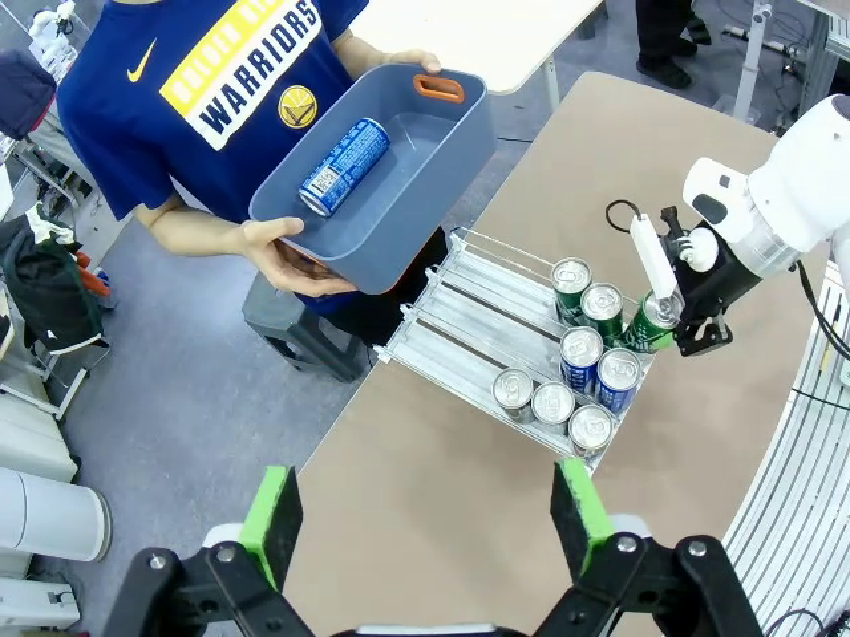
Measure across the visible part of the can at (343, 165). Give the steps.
True size ≈ 5.3 cm
Opposite edges: (329, 153), (361, 180)
Size in pixels = √((361 - 329)² + (180 - 153)²) = 42 px
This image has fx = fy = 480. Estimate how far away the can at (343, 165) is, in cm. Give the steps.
Distance from the camera = focal length × true size / size in pixels = 480 × 5.3 / 42 = 60.6 cm
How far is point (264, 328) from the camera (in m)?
1.507
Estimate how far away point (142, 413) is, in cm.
203.1
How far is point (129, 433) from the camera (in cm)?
201.0
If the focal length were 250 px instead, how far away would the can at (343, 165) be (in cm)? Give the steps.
Distance from the camera = focal length × true size / size in pixels = 250 × 5.3 / 42 = 31.5 cm
